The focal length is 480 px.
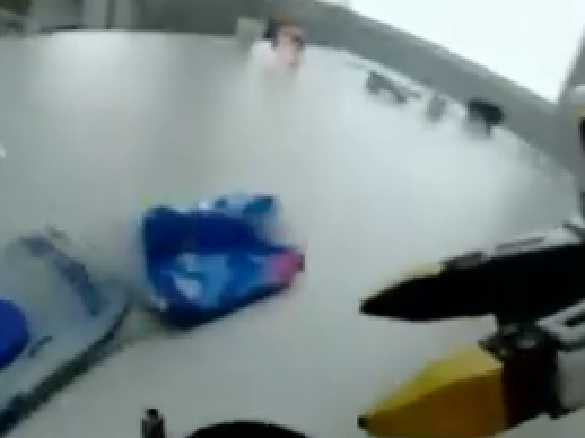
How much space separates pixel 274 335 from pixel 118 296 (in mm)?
101

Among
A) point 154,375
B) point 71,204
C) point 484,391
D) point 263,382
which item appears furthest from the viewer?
point 71,204

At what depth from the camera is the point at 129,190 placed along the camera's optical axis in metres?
0.392

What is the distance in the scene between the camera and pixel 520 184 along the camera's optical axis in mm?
927

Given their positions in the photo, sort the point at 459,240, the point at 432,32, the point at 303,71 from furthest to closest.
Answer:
1. the point at 432,32
2. the point at 303,71
3. the point at 459,240

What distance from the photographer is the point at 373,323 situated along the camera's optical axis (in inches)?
13.24

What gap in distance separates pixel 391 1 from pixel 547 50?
0.780 m

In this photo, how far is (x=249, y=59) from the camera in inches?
42.69

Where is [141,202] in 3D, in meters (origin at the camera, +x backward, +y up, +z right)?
(-0.382, 0.016, -0.123)

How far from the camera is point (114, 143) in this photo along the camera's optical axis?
47.2 centimetres

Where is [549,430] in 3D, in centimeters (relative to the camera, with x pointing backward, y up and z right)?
(-30.0, -14.3, 20.1)

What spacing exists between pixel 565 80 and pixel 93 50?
1.875 m

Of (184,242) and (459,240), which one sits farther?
(459,240)

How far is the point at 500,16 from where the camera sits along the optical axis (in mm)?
1917

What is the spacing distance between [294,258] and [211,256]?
0.211ft

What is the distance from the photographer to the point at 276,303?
1.047ft

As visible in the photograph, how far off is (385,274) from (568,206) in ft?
2.576

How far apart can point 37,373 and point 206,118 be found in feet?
1.538

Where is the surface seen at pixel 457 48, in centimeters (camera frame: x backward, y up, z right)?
(-207.7, 81.8, 78.8)

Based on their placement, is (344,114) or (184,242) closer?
(184,242)

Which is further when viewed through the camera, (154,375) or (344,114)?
(344,114)

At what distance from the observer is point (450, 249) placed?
1.635 feet

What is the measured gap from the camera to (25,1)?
2.370m
